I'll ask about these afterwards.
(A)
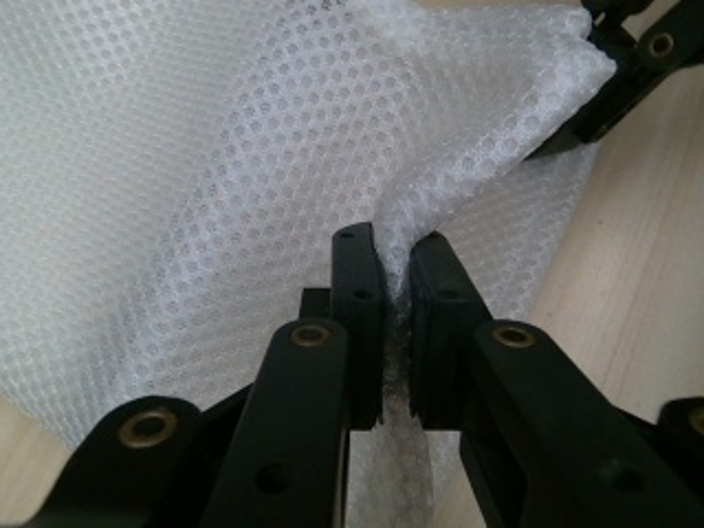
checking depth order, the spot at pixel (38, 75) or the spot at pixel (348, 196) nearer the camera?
The spot at pixel (348, 196), by the look of it.

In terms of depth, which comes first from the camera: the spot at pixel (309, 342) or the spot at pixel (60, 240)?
The spot at pixel (309, 342) sits closer.

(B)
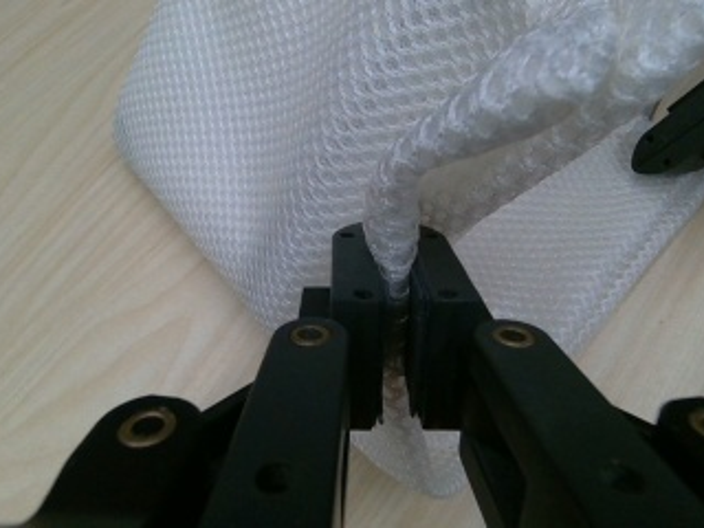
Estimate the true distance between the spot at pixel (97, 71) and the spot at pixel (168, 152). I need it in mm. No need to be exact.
It comes to 103 millimeters.

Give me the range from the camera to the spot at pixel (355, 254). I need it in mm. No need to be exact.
Roughly 98 millimeters from the viewpoint.

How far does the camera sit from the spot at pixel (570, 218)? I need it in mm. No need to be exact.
Depth: 180 millimeters.

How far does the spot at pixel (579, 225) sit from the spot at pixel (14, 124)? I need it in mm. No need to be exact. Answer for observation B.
approx 260 millimeters

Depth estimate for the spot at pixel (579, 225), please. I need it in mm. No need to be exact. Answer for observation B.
Around 180 millimeters.

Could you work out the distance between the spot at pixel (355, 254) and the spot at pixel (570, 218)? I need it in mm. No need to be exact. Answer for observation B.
117 millimeters

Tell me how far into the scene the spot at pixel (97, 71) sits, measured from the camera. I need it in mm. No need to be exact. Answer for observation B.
Roughly 239 millimeters.

